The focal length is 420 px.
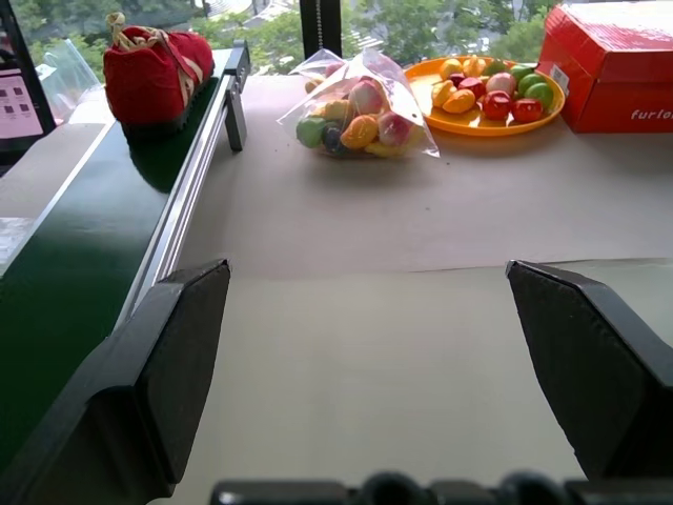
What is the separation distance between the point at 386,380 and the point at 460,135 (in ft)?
0.989

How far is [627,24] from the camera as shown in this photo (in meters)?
0.410

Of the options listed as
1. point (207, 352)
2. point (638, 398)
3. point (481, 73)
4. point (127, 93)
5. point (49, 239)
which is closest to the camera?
point (638, 398)

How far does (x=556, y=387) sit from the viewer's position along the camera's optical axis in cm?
8.2

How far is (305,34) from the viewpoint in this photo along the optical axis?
70.9cm

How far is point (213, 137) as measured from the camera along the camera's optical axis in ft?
1.097

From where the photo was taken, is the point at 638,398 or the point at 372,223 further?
the point at 372,223

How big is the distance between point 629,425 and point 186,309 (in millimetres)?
74

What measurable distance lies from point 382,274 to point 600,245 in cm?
17.3

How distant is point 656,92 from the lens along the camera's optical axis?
0.396 m

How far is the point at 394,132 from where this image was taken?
396 mm

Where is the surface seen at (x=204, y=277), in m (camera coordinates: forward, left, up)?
(0.085, 0.027, -0.005)

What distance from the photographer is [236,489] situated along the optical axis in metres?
0.046

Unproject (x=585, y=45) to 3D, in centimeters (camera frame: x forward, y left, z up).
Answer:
(41.5, -25.4, 21.1)

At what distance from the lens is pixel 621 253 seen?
0.313m

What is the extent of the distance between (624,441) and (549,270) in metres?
0.034

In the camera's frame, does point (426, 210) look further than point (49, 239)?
Yes

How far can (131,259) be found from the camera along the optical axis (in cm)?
22.4

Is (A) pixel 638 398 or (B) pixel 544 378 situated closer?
(A) pixel 638 398

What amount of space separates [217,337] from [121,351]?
0.095 ft

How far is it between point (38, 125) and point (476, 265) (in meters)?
0.547

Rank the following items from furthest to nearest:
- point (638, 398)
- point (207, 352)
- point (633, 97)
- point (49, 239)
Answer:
point (633, 97)
point (49, 239)
point (207, 352)
point (638, 398)

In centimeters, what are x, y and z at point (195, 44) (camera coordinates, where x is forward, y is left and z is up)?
(38.0, 12.8, 19.3)
